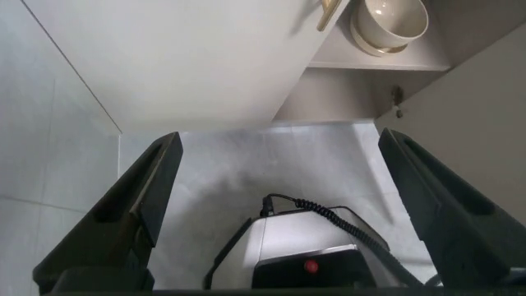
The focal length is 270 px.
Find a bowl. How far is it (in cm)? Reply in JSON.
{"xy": [393, 20], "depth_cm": 59.6}
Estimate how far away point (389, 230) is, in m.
0.922
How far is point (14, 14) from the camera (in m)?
0.308
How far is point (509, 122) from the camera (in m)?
0.554
